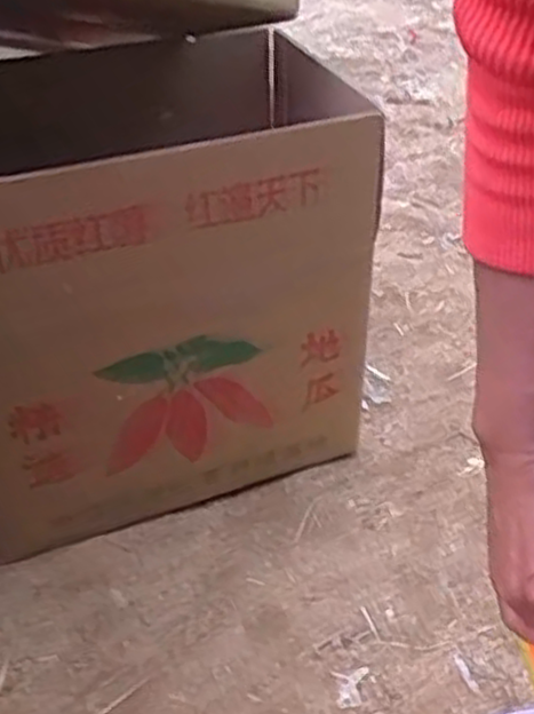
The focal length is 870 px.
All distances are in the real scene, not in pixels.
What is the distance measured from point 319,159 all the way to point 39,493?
478 millimetres

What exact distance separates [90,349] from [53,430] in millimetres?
110

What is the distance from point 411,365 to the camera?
1316mm

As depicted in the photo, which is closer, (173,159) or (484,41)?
(484,41)

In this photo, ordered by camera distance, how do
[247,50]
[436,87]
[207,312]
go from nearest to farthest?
[207,312] < [247,50] < [436,87]

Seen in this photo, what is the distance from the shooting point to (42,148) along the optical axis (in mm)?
1212

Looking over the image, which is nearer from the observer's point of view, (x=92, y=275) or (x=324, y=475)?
(x=92, y=275)

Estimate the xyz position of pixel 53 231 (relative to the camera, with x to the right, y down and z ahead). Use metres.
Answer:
(-0.191, -0.110, 0.821)

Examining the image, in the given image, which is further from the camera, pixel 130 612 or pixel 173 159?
pixel 130 612

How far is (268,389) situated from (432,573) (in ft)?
0.961

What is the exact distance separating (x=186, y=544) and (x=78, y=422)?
8.27 inches

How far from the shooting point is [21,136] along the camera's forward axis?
1160mm

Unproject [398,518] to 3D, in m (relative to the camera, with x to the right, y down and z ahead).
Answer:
(0.166, 0.204, 1.073)

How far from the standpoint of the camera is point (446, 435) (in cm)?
120.4

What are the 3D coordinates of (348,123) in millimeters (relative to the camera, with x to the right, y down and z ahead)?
(80, -224, 871)

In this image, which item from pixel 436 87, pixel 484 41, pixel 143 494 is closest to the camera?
pixel 484 41

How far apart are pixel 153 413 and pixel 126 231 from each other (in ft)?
0.735

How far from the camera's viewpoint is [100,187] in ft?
2.631

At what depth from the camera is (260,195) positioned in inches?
34.39

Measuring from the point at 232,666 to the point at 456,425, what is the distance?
50.0cm

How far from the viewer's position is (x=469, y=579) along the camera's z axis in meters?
0.997

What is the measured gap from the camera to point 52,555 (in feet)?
3.383

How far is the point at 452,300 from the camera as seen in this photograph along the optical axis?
1.446m
